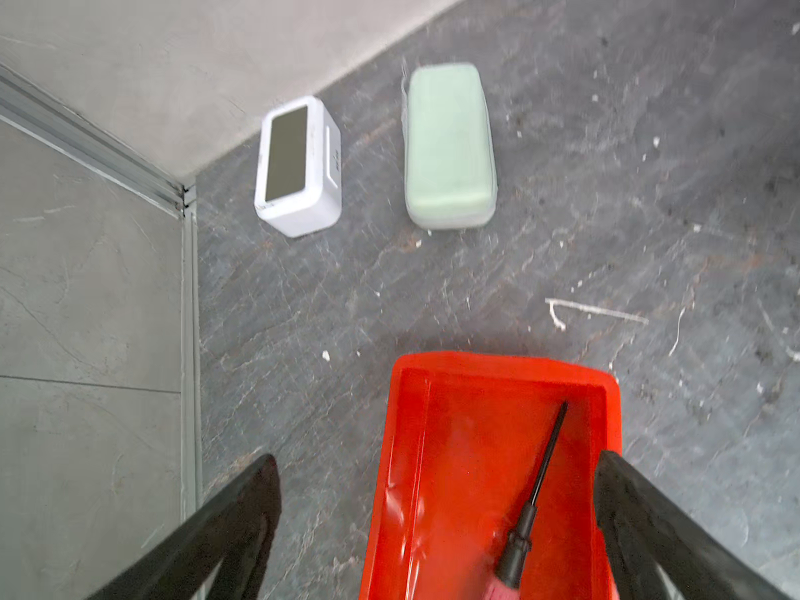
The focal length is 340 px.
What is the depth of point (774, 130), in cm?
25.4
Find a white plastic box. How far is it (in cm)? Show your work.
Pixel: (298, 163)
Edges: (297, 99), (297, 236)
Span in pixels = 236 - 99 = 137 px
Physical span ≈ 14.6 cm
Depth = focal length * physical span / span in pixels = 340 * 14.6 / 137 = 36.2 cm
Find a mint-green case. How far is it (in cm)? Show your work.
Pixel: (448, 159)
Edges: (405, 146), (491, 145)
Span in pixels = sqrt((491 - 405)^2 + (146 - 145)^2) = 86 px
Physical span ≈ 7.6 cm
Depth = focal length * physical span / span in pixels = 340 * 7.6 / 86 = 30.0 cm
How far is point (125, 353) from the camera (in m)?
0.377
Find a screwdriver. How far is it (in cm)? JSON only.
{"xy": [512, 559], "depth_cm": 20.3}
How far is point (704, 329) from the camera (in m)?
0.226
